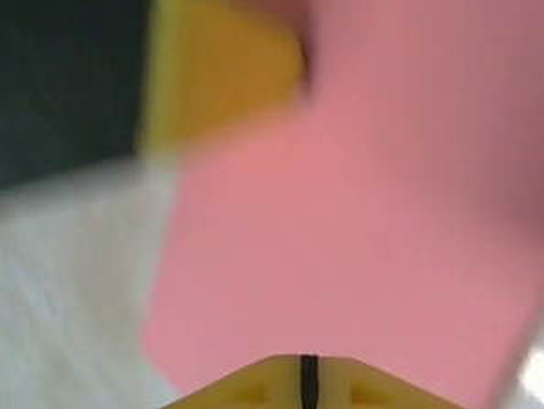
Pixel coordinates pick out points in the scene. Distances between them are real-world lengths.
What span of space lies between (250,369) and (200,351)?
0.111 metres

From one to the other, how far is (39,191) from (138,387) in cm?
10.6

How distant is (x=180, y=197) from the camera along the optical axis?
0.633 feet

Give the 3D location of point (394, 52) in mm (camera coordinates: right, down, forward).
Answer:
(24, -29, 136)

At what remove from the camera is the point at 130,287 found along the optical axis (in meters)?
0.216

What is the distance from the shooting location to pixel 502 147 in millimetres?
123

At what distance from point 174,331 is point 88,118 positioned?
9.1cm

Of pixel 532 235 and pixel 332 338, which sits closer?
pixel 532 235

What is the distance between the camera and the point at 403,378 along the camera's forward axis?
148 mm

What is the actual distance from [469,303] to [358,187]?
0.032m

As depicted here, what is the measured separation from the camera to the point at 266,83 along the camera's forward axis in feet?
0.468

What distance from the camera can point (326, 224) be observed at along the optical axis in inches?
6.15

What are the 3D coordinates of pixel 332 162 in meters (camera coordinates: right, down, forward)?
(0.013, -0.009, 0.152)

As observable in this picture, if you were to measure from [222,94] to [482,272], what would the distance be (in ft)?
0.190

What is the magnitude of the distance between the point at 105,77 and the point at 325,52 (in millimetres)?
47

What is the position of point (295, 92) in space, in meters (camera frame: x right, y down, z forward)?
(0.005, -0.024, 0.152)

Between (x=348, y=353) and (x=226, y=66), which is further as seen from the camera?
(x=348, y=353)

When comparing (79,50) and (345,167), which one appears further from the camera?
(345,167)

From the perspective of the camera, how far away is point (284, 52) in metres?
0.144

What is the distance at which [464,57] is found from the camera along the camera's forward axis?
0.411 ft

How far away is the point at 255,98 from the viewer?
0.142 meters
